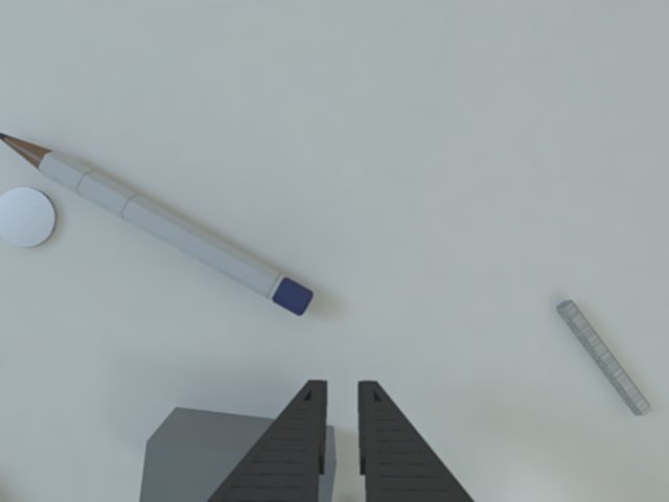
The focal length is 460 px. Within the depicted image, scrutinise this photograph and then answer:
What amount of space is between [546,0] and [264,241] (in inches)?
5.48

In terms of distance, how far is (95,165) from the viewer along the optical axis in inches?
6.70

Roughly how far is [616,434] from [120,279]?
0.20 metres

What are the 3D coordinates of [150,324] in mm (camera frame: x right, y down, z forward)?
(-69, 28, 173)

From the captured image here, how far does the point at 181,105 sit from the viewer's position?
6.71 inches

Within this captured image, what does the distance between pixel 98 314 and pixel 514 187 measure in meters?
0.16

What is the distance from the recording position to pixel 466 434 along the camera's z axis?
0.18 metres

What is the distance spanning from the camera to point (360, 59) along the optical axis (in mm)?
172

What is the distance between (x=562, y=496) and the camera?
0.590 feet

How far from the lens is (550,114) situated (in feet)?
0.57

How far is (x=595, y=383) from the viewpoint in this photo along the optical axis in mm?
179

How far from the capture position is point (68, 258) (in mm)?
171

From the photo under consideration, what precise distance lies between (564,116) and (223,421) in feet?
0.56

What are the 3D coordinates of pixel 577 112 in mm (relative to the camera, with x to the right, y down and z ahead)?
(92, -53, 175)
